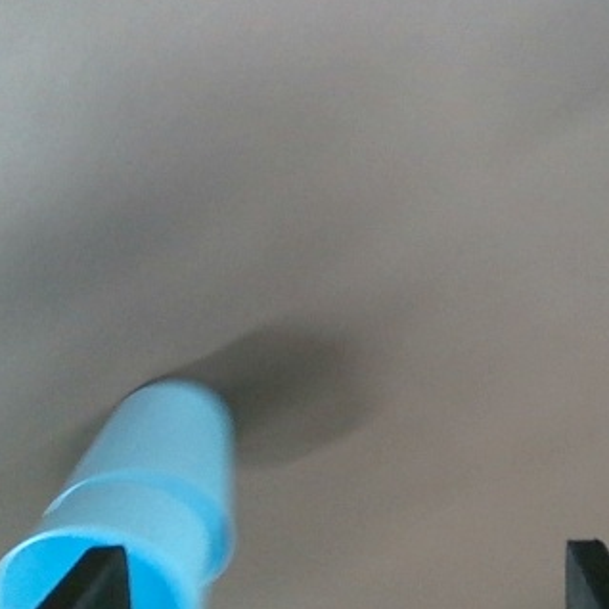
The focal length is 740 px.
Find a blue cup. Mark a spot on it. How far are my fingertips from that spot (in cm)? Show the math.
Where the fingertips would meet: pixel (352, 552), depth ~ 16.4 cm
Blue cup: pixel (152, 491), depth ~ 26.1 cm
Ahead = object depth - fingertip depth = 26.1 - 16.4 = 9.7 cm
Right of the fingertips ~ -7.7 cm
Down from the fingertips ~ 1.4 cm
Straight-line distance = sqrt(ahead**2 + right**2 + down**2) = sqrt(9.7**2 + (-7.7)**2 + 1.4**2) = 12.5 cm
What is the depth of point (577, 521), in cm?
43.6
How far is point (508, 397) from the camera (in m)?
0.39
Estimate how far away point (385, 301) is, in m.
0.36
